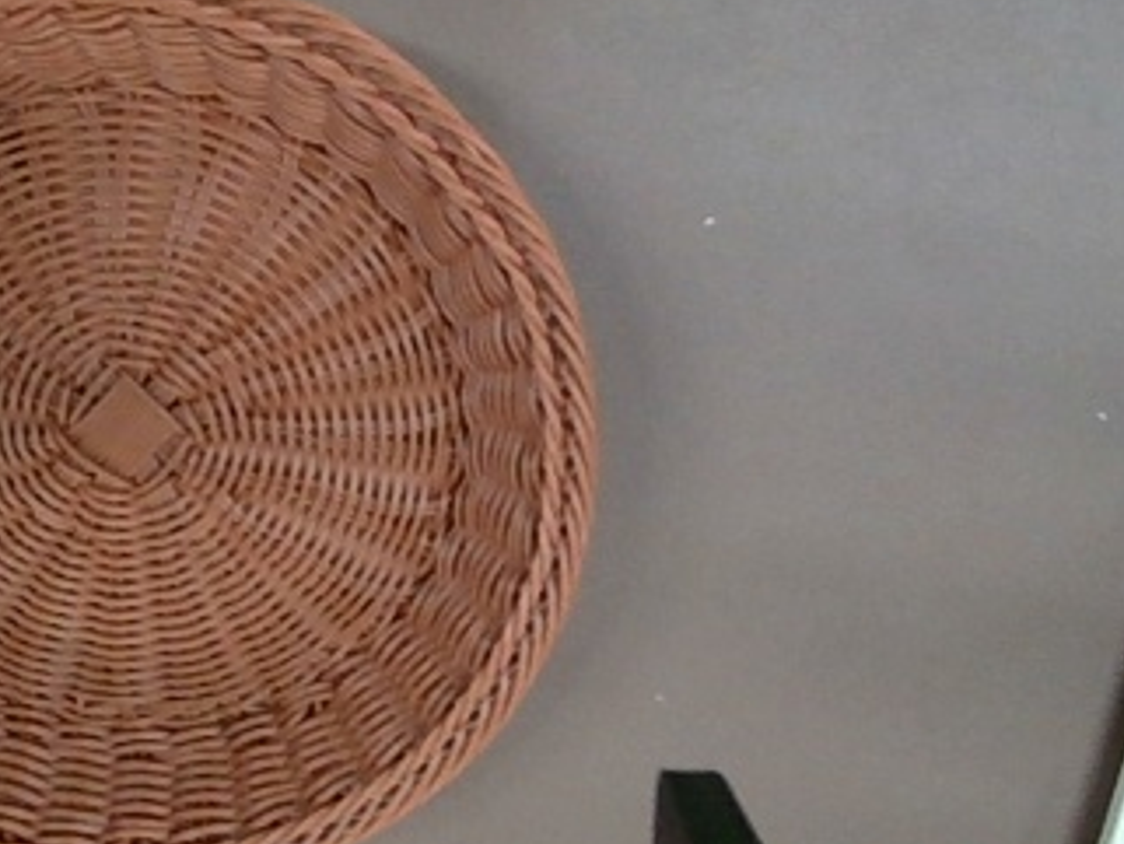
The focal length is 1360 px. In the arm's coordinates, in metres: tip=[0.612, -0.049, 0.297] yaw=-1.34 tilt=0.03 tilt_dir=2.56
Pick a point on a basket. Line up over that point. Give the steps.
Basket: pixel (113, 439)
Spot straight below the gripper: (344, 352)
Error right in the picture ≈ -0.076 m
Error up in the picture ≈ -0.028 m
Picture right, in the arm's axes = (cos(yaw), sin(yaw)) = (cos(-1.34), sin(-1.34)) = (0.229, -0.973)
Picture up, in the arm's axes = (-sin(yaw), cos(yaw)) = (0.973, 0.229)
Move = error right · picture right + error up · picture up = -0.076 · (0.229, -0.973) + (-0.028) · (0.973, 0.229) = (-0.045, 0.068) m
Target = tip + move = (0.612, -0.049) + (-0.045, 0.068) = (0.567, 0.019) m
Length of the move = √((-0.045)² + 0.068²) = 0.082 m
Lined up before moving (within 0.02 m)? 0.082 ≥ 0.02, so no
